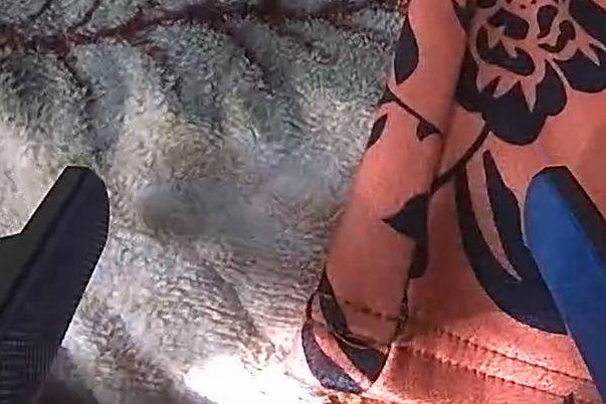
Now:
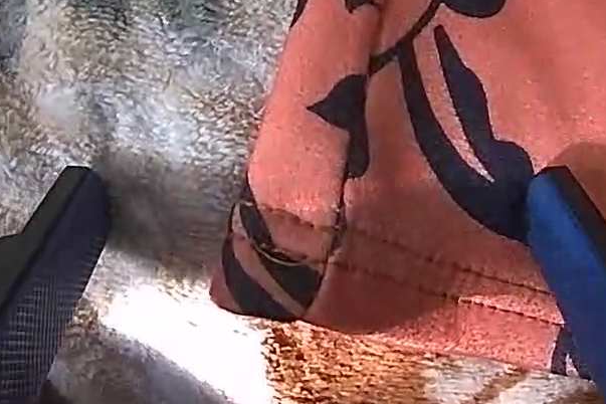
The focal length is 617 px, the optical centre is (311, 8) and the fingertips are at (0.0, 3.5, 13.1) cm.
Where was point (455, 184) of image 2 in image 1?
[491, 283]
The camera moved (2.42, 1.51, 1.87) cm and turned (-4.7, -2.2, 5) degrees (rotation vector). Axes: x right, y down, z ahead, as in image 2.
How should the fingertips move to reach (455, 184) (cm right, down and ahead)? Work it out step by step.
Same point in image 1: (491, 283)
Lens distortion: too large to triangulate
Depth by eye ≈ 11.5 cm
Right of the camera ≈ 2.8 cm
Down from the camera ≈ 3.4 cm
Offset = (right, down, depth) - fingertips = (2.8, 3.4, 11.5) - (0.0, 3.5, 13.1) = (2.8, -0.1, -1.6) cm
Would closing now pinch that exact spot? maybe
